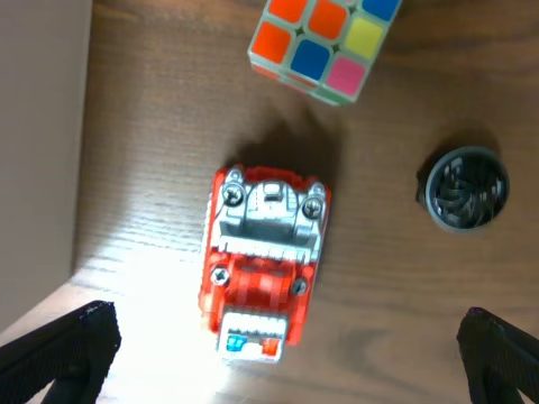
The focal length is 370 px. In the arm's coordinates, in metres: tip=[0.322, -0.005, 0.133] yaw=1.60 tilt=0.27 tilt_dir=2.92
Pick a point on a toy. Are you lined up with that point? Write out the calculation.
Toy: at (268, 207)
Going straight down, the gripper lands at: (273, 244)
Error right in the picture ≈ -0.002 m
Error up in the picture ≈ 0.017 m
Picture right, in the arm's axes = (cos(yaw), sin(yaw)) = (cos(1.60), sin(1.60)) = (-0.029, 1.000)
Picture up, in the arm's axes = (-sin(yaw), cos(yaw)) = (-1.000, -0.029)
Move = error right × picture right + error up × picture up = -0.002 × (-0.029, 1.000) + 0.017 × (-1.000, -0.029) = (-0.017, -0.002) m
New position = tip + move = (0.322, -0.005) + (-0.017, -0.002) = (0.305, -0.007) m
Distance to move = √((-0.017)² + (-0.002)²) = 0.017 m
Lined up (within 0.02 m)? 0.017 < 0.02, so yes
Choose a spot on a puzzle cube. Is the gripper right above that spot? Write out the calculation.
Puzzle cube: at (318, 37)
Going straight down, the gripper lands at: (273, 244)
Error right in the picture ≈ 0.020 m
Error up in the picture ≈ 0.095 m
Picture right, in the arm's axes = (cos(yaw), sin(yaw)) = (cos(1.60), sin(1.60)) = (-0.029, 1.000)
Picture up, in the arm's axes = (-sin(yaw), cos(yaw)) = (-1.000, -0.029)
Move = error right × picture right + error up × picture up = 0.020 × (-0.029, 1.000) + 0.095 × (-1.000, -0.029) = (-0.096, 0.017) m
New position = tip + move = (0.322, -0.005) + (-0.096, 0.017) = (0.226, 0.012) m
Distance to move = √((-0.096)² + 0.017²) = 0.097 m
Lined up (within 0.02 m)? 0.097 ≥ 0.02, so no
